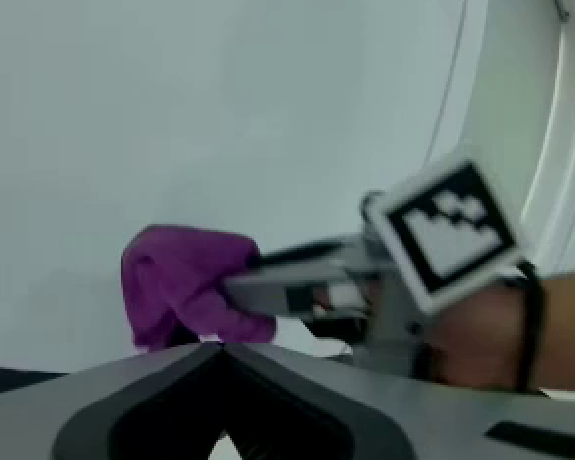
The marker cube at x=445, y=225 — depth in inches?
The range from the camera to the marker cube at x=445, y=225 is 5.5 inches.

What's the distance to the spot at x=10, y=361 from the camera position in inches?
The spot at x=10, y=361 is at a depth of 10.1 inches.

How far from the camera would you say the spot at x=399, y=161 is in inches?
The spot at x=399, y=161 lies at roughly 19.3 inches from the camera.

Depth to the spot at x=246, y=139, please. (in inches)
In camera coordinates, the spot at x=246, y=139 has a depth of 12.7 inches.

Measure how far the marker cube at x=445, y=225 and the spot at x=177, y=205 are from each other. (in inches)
In the real scene, the marker cube at x=445, y=225 and the spot at x=177, y=205 are separated by 10.1 inches, point to point.

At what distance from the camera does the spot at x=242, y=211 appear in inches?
The image puts the spot at x=242, y=211 at a depth of 14.1 inches.

